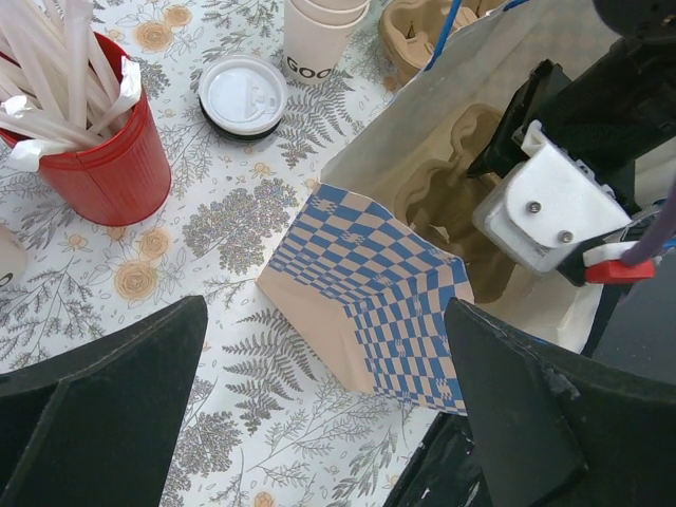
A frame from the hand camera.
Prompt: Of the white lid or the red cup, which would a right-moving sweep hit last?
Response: the white lid

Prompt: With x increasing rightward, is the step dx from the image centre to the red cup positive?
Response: no

